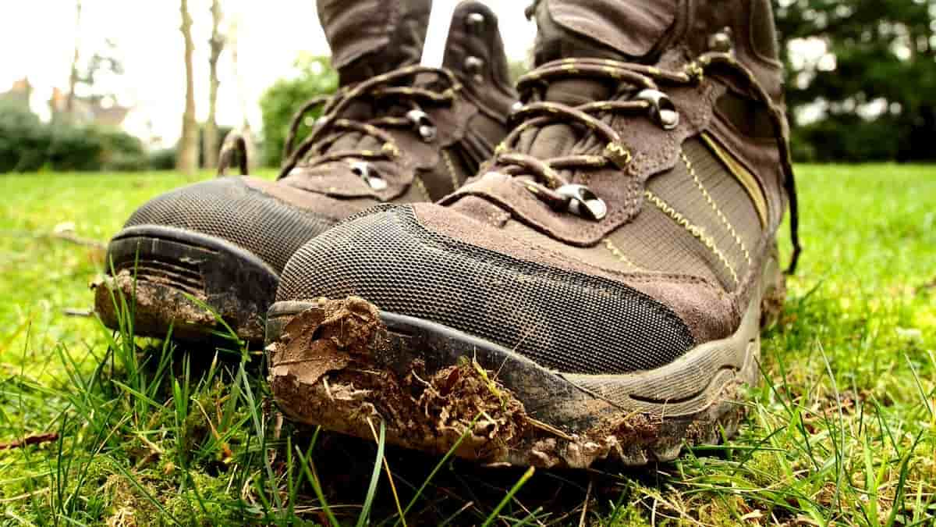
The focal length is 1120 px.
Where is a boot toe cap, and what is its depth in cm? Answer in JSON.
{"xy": [488, 297], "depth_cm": 38.4}
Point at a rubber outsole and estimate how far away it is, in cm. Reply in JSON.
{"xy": [502, 388], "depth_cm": 37.3}
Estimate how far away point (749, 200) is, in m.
0.529
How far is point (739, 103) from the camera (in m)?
0.513
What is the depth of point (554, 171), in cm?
46.1
